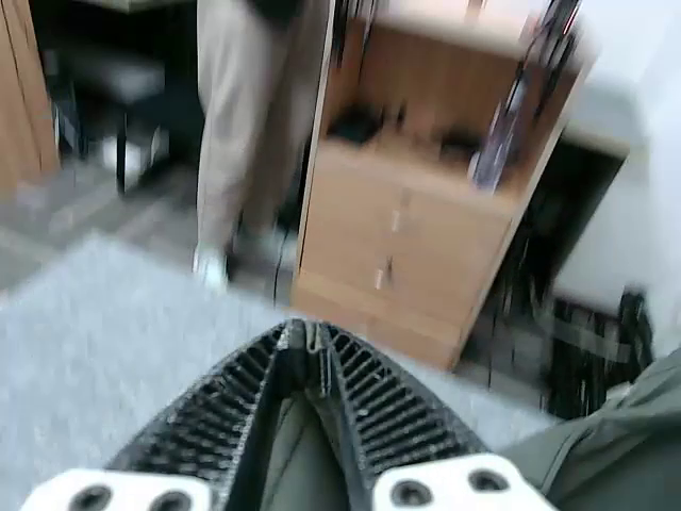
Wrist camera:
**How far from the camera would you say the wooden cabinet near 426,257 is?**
roughly 1153 millimetres

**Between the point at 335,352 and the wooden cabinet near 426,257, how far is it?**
roughly 1065 millimetres

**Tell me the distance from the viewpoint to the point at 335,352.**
roughly 114 millimetres

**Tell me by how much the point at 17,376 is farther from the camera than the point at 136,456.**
roughly 455 millimetres

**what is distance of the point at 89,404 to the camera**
roughly 512 millimetres

